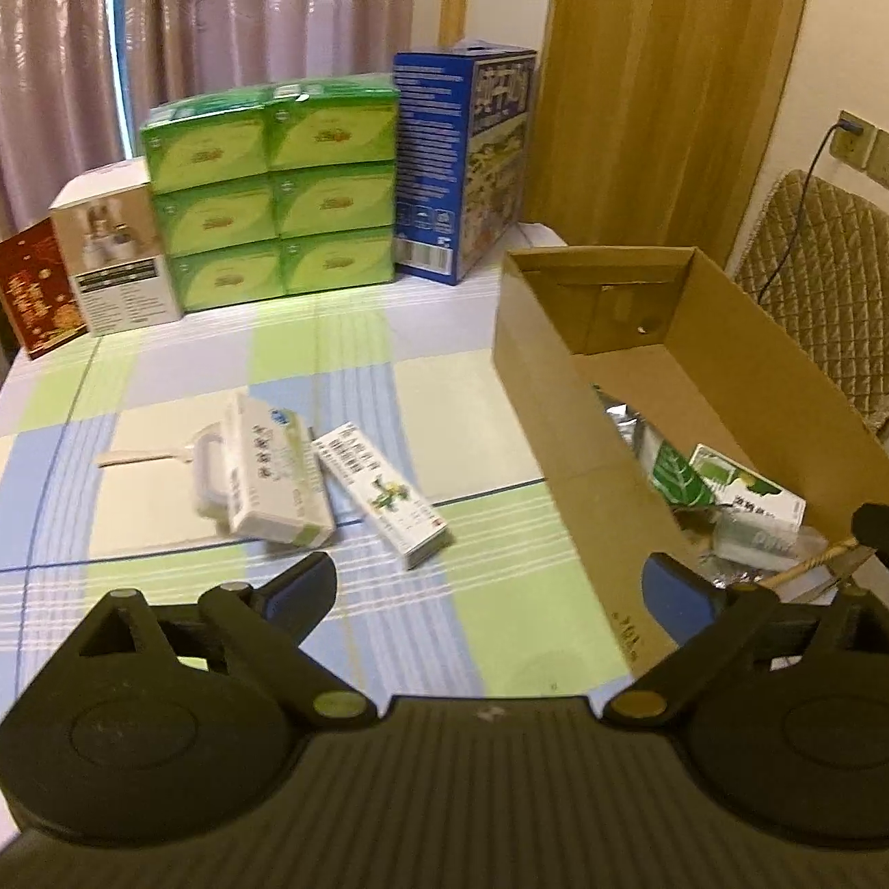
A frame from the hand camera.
1. Looking at the picture, what's the actual width of the white product box seen at (396, 511)?
3.9 cm
2. farther from camera: the white product box seen at (396, 511) or the blue box seen at (464, 106)?
the blue box
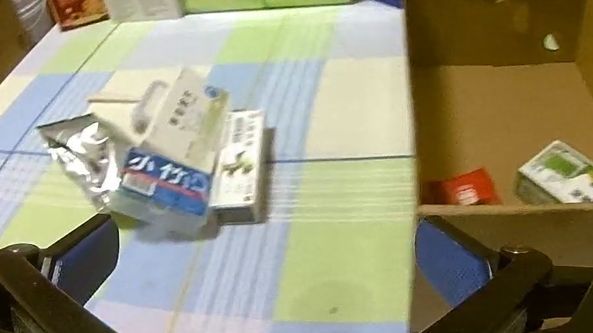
3. farther from camera: the cardboard box seen at (494, 94) or the blue label seen at (168, 183)?
the cardboard box
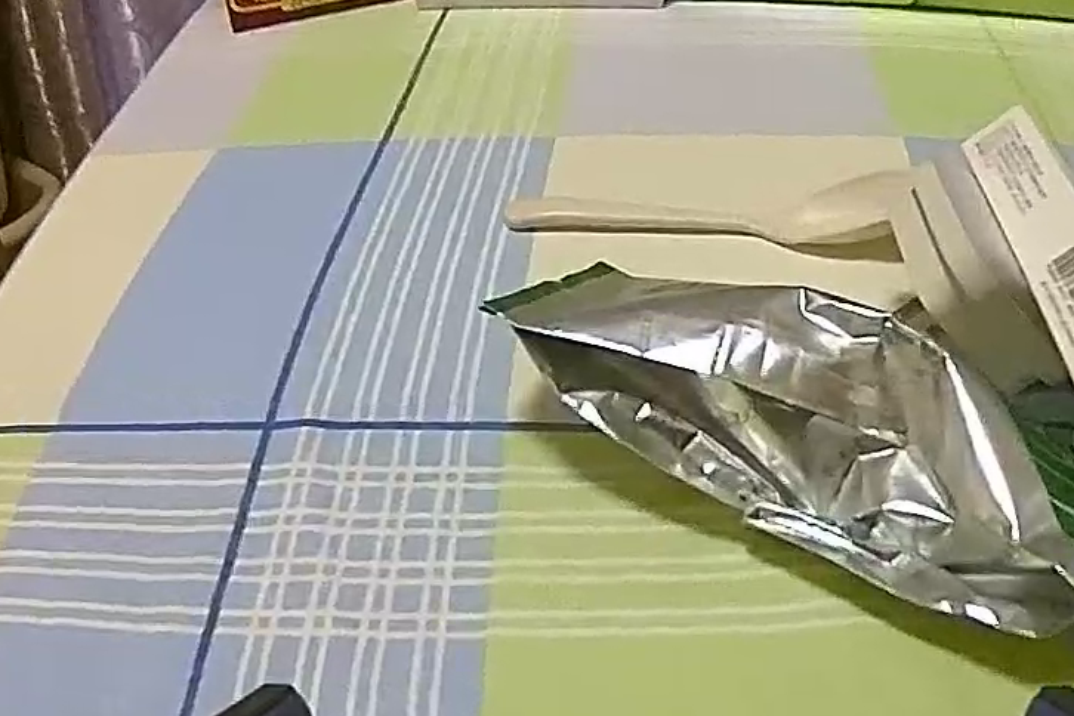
4. farther from camera: the white spoon seen at (843, 212) or the silver foil pouch?
the white spoon
